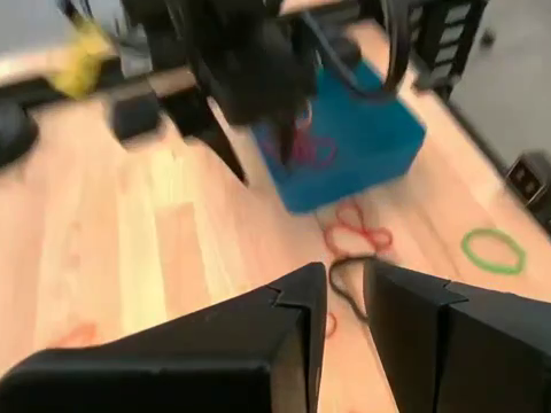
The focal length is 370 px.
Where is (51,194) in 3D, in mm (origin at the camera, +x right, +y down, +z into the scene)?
(-300, -16, 522)

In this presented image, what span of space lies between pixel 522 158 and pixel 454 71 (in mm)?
467

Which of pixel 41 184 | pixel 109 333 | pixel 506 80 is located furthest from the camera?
pixel 506 80

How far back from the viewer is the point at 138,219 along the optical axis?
0.478 m

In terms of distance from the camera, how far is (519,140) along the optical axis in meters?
1.489

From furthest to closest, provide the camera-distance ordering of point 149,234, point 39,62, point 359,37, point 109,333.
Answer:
point 39,62 → point 359,37 → point 149,234 → point 109,333

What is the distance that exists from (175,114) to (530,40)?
227.5 cm

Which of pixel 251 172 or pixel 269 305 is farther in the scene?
pixel 251 172

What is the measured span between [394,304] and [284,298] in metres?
0.029

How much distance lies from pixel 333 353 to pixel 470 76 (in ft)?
6.037

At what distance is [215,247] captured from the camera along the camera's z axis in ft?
1.438

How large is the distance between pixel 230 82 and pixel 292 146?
0.376 feet

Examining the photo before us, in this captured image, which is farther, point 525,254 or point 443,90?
point 443,90

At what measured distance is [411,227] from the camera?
1.363 feet

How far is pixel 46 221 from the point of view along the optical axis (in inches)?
19.51

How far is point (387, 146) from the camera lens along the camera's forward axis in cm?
48.8

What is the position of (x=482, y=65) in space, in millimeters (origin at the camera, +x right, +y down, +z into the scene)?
(1039, -707, 1783)

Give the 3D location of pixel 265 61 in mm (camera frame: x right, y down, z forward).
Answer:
(-5, -81, 209)

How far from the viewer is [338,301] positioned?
380 millimetres

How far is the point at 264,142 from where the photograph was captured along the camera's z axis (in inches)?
18.86

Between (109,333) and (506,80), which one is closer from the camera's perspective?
(109,333)

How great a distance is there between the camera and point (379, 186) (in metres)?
0.455

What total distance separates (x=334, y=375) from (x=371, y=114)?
0.347 meters
